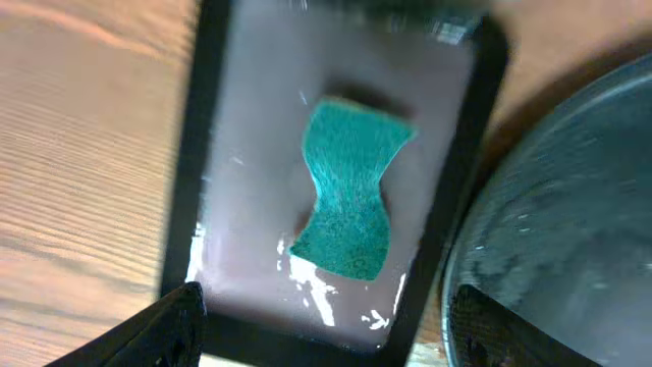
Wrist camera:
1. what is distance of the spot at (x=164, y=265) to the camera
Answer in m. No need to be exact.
Depth: 0.24 m.
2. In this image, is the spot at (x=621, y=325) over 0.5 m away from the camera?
No
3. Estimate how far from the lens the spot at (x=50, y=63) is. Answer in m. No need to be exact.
0.25 m.
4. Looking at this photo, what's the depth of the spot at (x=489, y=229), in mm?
That's 251 mm.
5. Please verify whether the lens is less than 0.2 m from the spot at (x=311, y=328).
No
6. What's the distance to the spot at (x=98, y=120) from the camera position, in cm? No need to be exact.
26 cm.
